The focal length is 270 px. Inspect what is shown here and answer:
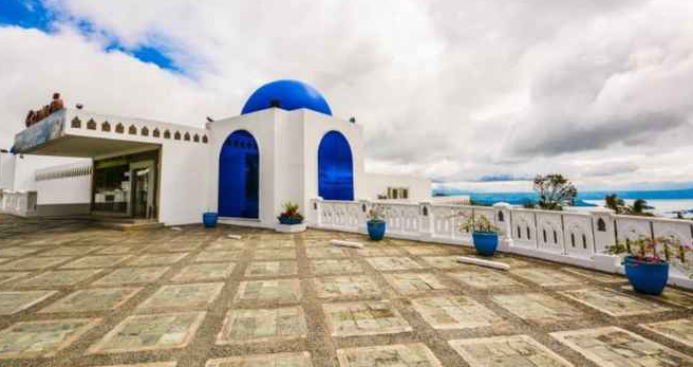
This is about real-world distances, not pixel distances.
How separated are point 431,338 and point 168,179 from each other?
11498mm

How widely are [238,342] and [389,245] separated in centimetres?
517

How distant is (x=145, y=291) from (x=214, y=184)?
8307 mm

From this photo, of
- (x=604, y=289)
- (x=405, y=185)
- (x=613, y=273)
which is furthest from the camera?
(x=405, y=185)

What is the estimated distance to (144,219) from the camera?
10918 millimetres

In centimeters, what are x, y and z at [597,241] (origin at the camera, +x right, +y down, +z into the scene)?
(489, 113, 537)

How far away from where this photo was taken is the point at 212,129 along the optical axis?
11.9m

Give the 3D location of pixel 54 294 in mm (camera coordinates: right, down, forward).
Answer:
(-4378, 1659, 3872)

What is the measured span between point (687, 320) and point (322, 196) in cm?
931

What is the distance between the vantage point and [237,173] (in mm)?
11230

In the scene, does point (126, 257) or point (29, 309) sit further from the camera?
point (126, 257)

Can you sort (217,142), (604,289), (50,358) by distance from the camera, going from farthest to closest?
1. (217,142)
2. (604,289)
3. (50,358)

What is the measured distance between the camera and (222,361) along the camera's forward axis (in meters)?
2.37

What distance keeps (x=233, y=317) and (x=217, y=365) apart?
91 cm

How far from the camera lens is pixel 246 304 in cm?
360

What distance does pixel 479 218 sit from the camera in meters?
7.02

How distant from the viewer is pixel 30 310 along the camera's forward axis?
3343 millimetres

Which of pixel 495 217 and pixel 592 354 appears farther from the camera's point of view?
pixel 495 217

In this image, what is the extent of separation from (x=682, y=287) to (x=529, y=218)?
2.40m

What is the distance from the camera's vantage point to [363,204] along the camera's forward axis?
9229 millimetres

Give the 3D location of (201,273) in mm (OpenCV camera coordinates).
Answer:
(-2706, 1665, 4881)

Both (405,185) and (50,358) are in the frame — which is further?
(405,185)

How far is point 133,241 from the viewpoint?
7.77 metres
